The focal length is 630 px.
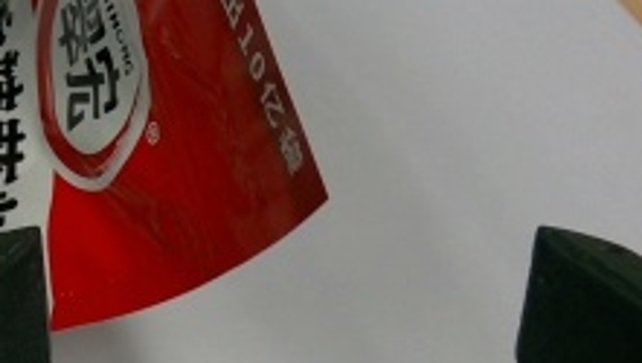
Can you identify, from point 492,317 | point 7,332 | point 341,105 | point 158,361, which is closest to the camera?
point 7,332

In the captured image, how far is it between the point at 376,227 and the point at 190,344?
0.095 m

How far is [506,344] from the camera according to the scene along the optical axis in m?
0.268

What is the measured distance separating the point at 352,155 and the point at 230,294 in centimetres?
8.8

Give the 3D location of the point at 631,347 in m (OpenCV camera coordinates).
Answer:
(0.038, 0.021, 0.083)

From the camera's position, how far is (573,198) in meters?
0.314

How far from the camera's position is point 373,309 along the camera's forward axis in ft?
0.847

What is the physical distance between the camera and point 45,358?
90 millimetres

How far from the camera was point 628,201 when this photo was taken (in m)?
0.322

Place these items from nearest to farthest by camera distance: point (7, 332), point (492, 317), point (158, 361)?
1. point (7, 332)
2. point (158, 361)
3. point (492, 317)

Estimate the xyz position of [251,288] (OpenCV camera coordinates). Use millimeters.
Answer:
(-28, 43, 247)

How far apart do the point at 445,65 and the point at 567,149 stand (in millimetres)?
72

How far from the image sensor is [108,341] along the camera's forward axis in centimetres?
22.2

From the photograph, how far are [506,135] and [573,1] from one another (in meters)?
0.111

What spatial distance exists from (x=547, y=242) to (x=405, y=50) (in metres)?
0.244

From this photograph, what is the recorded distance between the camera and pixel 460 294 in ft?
0.895

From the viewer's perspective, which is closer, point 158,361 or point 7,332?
point 7,332

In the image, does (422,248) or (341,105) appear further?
(341,105)

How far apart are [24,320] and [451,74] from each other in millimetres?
279

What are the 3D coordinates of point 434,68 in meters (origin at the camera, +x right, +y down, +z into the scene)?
(0.055, -0.056, 0.330)

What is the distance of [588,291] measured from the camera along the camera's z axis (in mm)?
90

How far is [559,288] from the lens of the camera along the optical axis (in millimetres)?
95

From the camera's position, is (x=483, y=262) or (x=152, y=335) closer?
(x=152, y=335)
